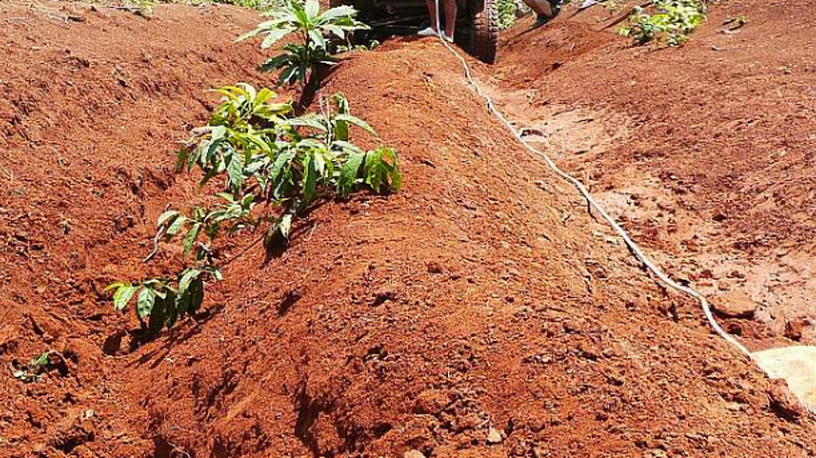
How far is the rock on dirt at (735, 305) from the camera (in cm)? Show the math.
Endpoints: (709, 302), (756, 305)
Physical size ~ 20.2 cm
Size in pixels = sqrt((756 - 709)**2 + (305 - 302)**2) = 47 px
Focal length ~ 860 px
Distance = focal length * physical size / size in pixels = 860 * 20.2 / 47 = 369.6 cm
